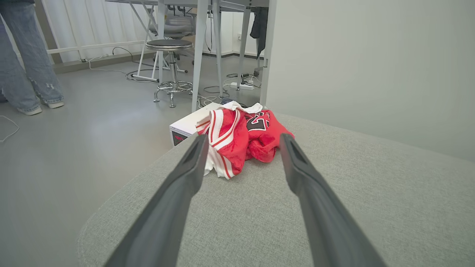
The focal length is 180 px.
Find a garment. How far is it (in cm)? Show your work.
Location: (241, 139)
Edge pixels: (227, 102), (250, 159)
Size in the image = √((250 - 227)² + (159 - 102)²) = 61 px
Actual size ≈ 11.4 cm
Depth = focal length × actual size / size in the image = 180 × 11.4 / 61 = 33.6 cm
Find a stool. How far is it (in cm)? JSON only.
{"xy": [170, 43], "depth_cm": 127.0}
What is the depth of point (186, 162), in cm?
8.4
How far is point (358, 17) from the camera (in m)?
0.53
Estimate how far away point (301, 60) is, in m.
0.68
